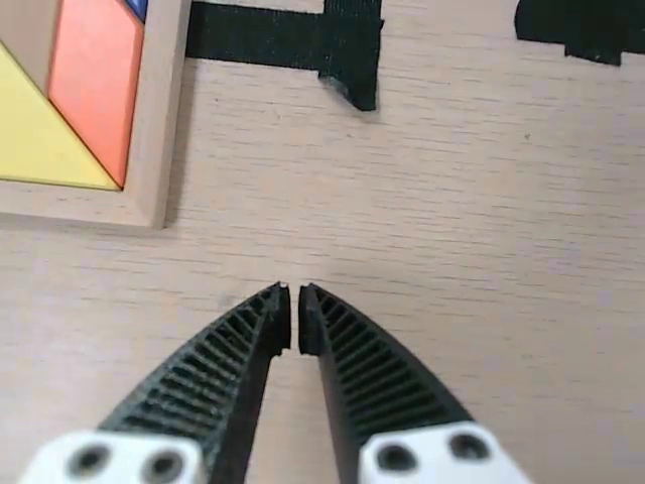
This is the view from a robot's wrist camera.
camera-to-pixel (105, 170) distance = 5.4 inches.
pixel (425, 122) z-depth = 5.7 inches.
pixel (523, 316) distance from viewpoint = 5.6 inches.
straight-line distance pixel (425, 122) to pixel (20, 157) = 4.9 inches.
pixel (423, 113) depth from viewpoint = 5.7 inches.
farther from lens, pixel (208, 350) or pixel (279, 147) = Pixel (279, 147).
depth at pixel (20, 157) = 5.4 inches.
